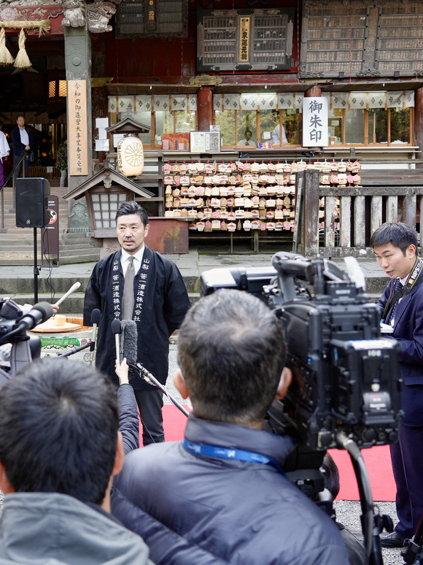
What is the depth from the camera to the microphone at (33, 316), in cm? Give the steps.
Opposite edges: (18, 326), (52, 305)
Real size parallel to the image plane ≈ 15.7 cm
Apparent size = √((52 − 18)² + (326 − 305)²) = 40 px
Focal length ≈ 580 px
Depth = focal length × real size / apparent size = 580 × 15.7 / 40 = 227.7 cm
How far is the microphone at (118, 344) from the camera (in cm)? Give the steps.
Opposite edges: (116, 319), (118, 363)
Real size parallel to the image plane ≈ 27.3 cm
Apparent size = √((118 − 116)² + (363 − 319)²) = 44 px
Depth = focal length × real size / apparent size = 580 × 27.3 / 44 = 359.9 cm
